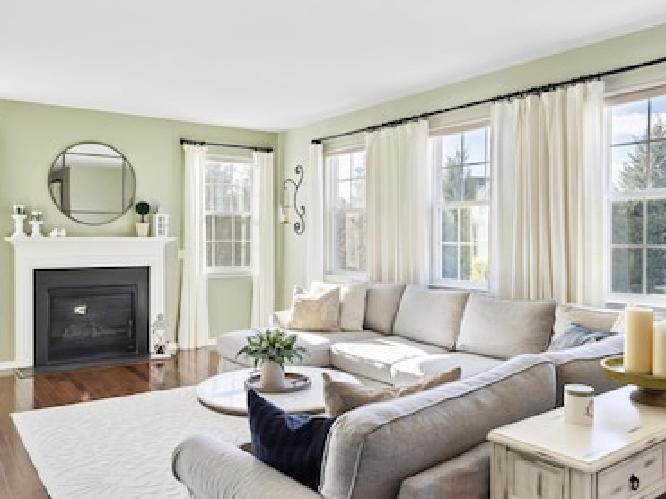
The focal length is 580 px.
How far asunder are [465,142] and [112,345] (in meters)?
4.19

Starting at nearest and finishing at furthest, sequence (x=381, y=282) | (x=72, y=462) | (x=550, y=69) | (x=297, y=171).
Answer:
(x=72, y=462) → (x=550, y=69) → (x=381, y=282) → (x=297, y=171)

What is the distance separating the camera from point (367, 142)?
573cm

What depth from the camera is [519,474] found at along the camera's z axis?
59.6 inches

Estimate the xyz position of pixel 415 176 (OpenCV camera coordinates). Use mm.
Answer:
(747, -653, 5229)

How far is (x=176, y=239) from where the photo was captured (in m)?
6.62

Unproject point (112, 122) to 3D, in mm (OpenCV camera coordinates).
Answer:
(-2317, -1333, 6239)

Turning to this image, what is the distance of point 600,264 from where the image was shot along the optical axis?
150 inches

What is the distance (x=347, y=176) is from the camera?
6.41 meters

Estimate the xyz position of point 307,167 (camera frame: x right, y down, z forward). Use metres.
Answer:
(-0.28, -0.94, 6.74)

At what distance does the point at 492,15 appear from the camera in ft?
11.5

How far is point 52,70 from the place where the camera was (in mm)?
4703

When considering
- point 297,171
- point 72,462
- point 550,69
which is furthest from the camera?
point 297,171

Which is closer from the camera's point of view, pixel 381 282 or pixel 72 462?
pixel 72 462

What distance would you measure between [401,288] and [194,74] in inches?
98.1

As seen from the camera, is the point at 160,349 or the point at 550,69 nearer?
the point at 550,69

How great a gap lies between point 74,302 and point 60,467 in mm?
2956

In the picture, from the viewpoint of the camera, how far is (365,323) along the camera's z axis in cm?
524

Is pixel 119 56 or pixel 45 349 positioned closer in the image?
pixel 119 56

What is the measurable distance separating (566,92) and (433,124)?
1370 millimetres

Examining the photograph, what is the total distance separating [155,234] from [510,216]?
12.7ft

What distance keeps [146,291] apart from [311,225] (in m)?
1.94

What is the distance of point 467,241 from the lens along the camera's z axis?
16.3 feet
